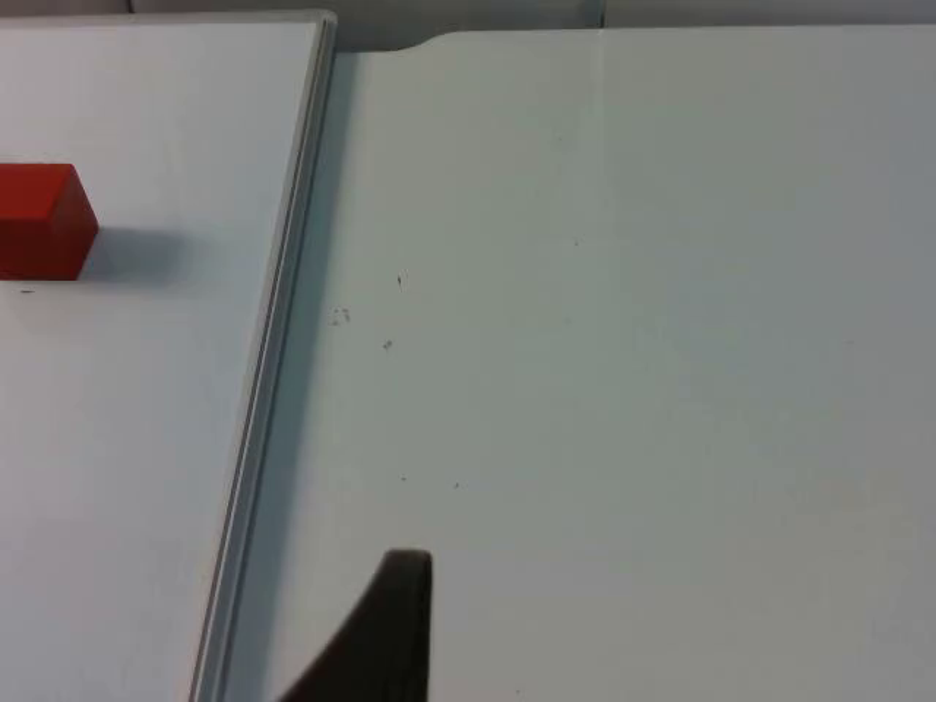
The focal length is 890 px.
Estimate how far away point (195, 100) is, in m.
0.66
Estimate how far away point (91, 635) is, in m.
0.40
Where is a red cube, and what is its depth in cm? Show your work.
Position in the image: (44, 220)
Edge pixels: (49, 164), (49, 280)
Size in pixels = 280 - 164 = 116 px
Actual size ≈ 6.7 cm
Depth = focal length · actual size / size in pixels = 890 · 6.7 / 116 = 51.4 cm
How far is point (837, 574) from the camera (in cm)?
41.4
